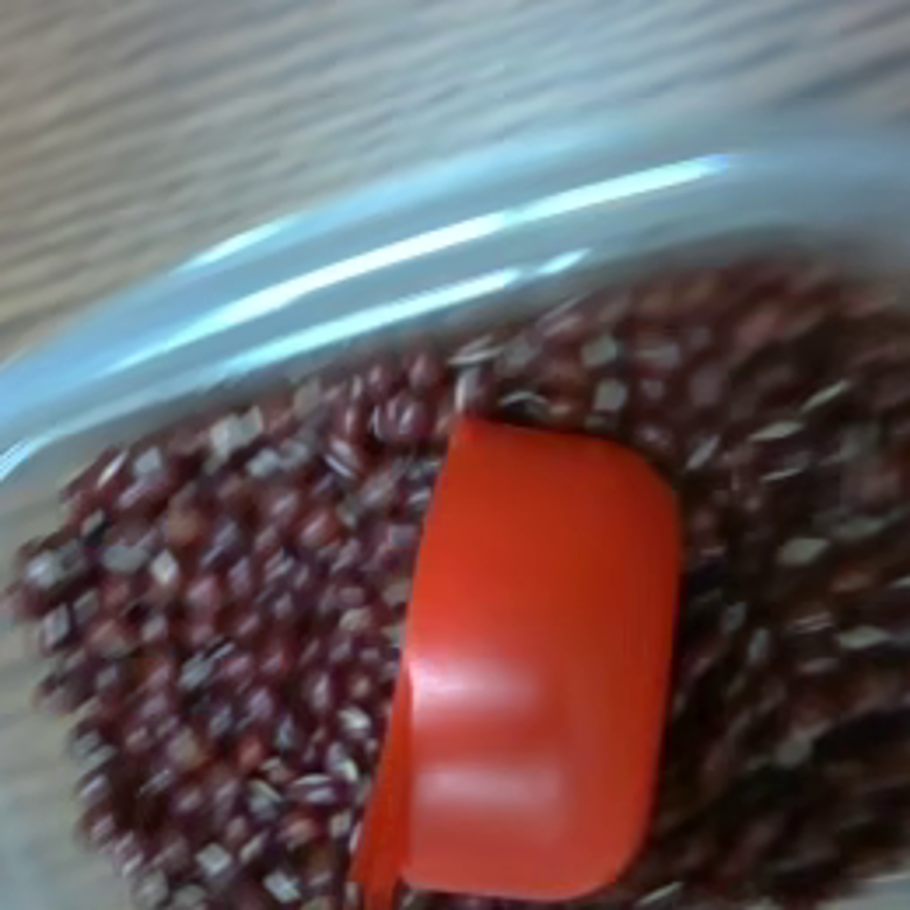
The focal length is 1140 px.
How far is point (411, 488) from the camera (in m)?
0.161
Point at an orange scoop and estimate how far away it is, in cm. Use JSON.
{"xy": [512, 792], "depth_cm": 13.4}
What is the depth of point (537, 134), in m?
0.182
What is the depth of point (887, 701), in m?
0.155
